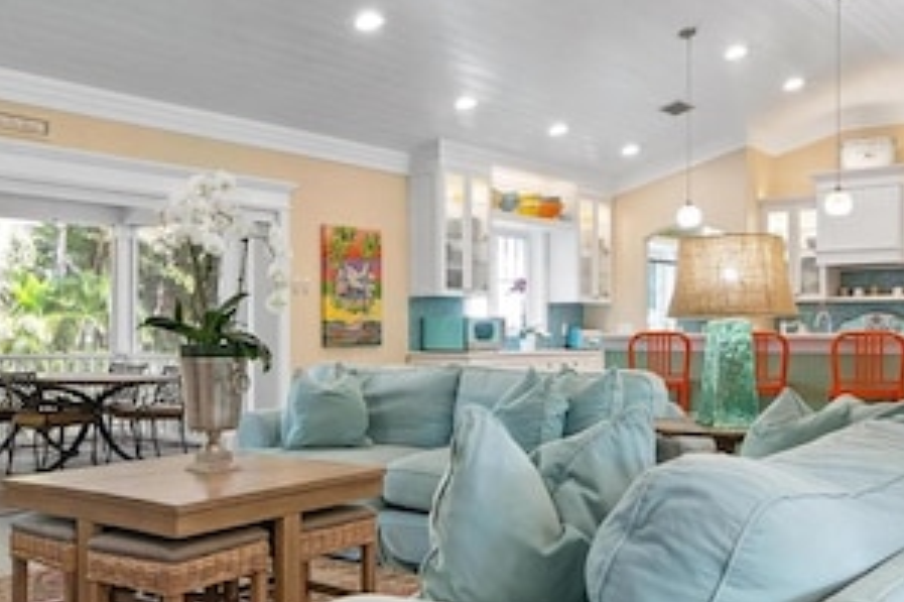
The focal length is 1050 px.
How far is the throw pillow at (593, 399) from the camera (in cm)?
425.0
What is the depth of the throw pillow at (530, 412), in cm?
417.2
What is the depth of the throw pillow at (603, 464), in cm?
181.6
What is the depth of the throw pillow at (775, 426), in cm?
230.5
